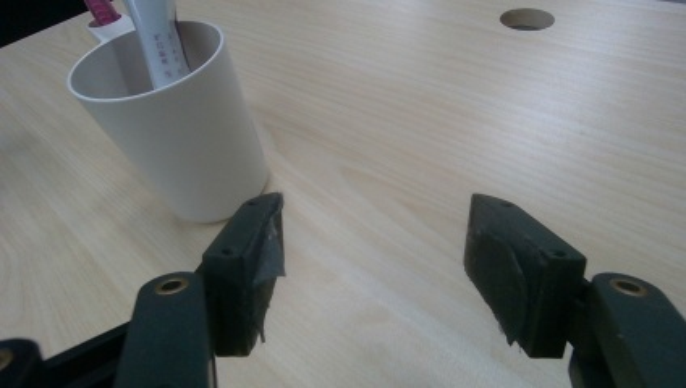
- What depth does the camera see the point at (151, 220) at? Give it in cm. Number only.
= 23.4
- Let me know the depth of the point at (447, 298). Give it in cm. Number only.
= 17.5
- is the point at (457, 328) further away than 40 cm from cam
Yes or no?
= no
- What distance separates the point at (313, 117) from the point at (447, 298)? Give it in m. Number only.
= 0.175
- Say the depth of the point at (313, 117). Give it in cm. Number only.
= 28.4
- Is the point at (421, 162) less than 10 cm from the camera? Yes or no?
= no
